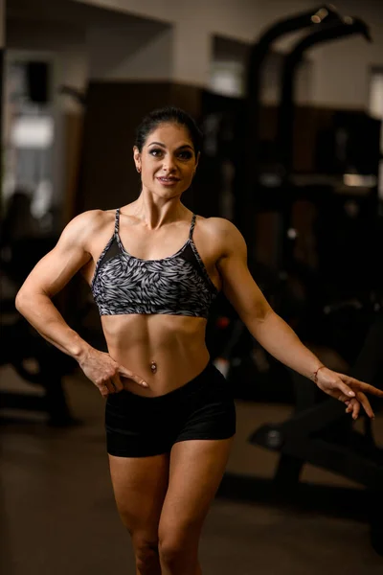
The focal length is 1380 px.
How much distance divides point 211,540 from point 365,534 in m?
0.70

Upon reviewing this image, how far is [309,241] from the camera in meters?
14.1

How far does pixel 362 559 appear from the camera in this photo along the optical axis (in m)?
5.41

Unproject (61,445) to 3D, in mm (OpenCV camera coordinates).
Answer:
(-720, 874, 7645)

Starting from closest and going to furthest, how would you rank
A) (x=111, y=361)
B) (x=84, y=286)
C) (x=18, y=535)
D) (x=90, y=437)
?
(x=111, y=361) < (x=18, y=535) < (x=90, y=437) < (x=84, y=286)

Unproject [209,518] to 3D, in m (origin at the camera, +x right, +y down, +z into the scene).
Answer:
(0.08, 1.01, 5.99)

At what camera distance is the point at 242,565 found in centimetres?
521

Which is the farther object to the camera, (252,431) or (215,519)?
(252,431)

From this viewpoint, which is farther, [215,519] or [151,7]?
[151,7]

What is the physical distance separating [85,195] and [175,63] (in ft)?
3.98

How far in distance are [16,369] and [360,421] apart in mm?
2174

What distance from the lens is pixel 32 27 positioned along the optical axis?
14231 millimetres

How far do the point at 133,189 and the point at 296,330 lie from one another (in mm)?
1887

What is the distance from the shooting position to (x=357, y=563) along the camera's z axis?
5.33 metres

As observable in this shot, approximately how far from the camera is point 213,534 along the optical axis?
5.71m

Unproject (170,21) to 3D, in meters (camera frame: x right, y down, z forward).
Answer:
(-0.15, -1.95, 10.13)

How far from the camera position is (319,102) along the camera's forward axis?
588 inches

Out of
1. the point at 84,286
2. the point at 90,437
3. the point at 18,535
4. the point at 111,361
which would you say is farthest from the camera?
the point at 84,286

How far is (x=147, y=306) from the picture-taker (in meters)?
3.54

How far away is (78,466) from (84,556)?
71.7 inches

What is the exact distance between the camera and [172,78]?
10193mm

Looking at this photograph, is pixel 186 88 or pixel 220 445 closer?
pixel 220 445

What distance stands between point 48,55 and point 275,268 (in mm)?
8541
